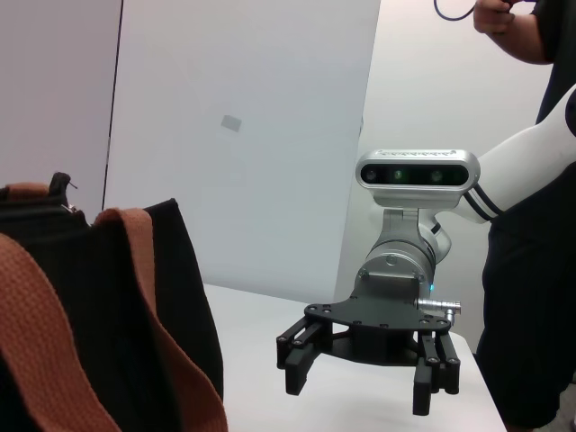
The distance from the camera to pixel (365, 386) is 605 mm.
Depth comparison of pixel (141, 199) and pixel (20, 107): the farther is pixel (141, 199).
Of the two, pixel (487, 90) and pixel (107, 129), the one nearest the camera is pixel (107, 129).
